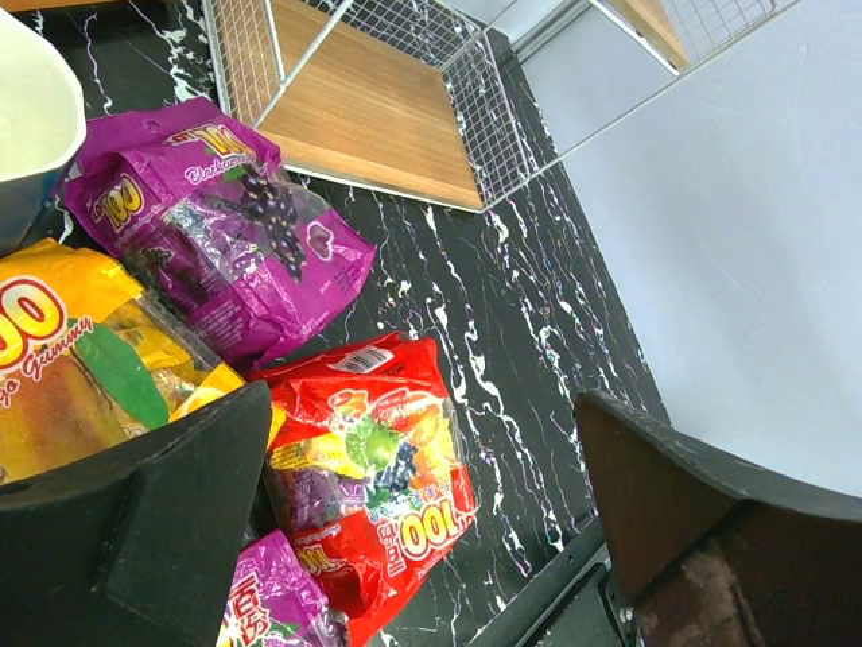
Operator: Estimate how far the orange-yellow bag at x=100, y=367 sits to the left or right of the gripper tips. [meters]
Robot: Left 0.14 meters
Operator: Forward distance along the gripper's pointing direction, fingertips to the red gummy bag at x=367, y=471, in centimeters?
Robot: 6 centimeters
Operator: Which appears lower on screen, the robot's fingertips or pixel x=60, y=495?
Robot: Pixel x=60, y=495
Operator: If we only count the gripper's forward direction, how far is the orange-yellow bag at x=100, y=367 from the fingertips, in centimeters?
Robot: 5 centimeters
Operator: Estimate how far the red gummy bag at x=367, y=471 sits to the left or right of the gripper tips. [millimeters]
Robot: Left 39 millimeters
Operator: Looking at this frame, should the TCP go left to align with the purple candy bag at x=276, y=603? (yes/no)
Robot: Yes
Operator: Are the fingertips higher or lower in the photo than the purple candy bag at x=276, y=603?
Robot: Higher
